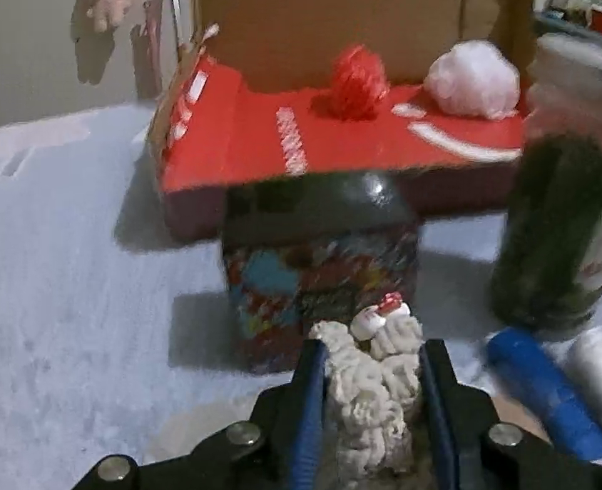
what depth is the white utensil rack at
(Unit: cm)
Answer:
I don't see any white utensil rack in this image.
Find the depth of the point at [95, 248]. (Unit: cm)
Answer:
24.4 centimetres, roughly.
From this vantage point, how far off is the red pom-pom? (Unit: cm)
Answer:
About 34.7 centimetres from the camera.
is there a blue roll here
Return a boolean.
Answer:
true
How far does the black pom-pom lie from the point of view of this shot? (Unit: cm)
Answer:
I can't answer that: there isn't a black pom-pom in the photo.
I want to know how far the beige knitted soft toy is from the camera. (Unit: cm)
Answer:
The beige knitted soft toy sits about 10.2 centimetres away.
